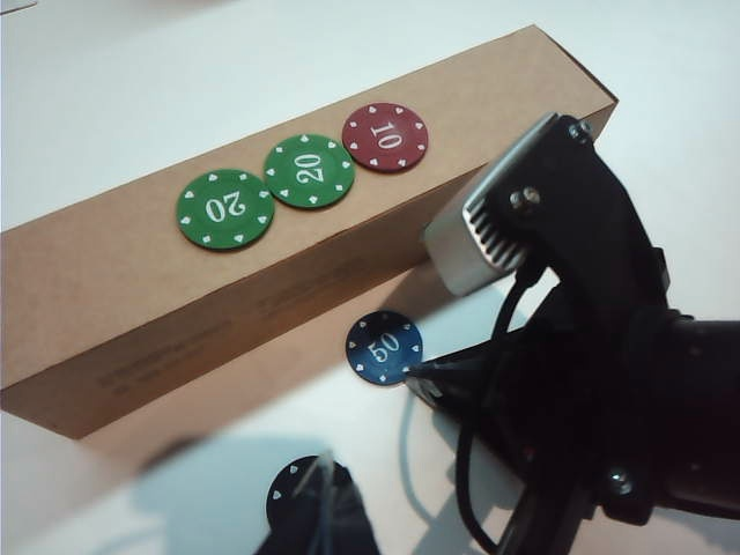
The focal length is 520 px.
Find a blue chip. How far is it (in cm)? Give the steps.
Position in the image: (384, 348)
Endpoints: (356, 374), (410, 320)
Apparent span = √((410 − 356)² + (374 − 320)²) = 76 px
True span ≈ 3.9 cm
Depth = focal length × true span ÷ apparent span = 520 × 3.9 ÷ 76 = 26.7 cm
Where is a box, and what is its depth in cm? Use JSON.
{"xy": [138, 253], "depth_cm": 20.5}
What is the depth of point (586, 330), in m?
0.159
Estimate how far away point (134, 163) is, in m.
0.305
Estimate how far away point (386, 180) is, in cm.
22.7
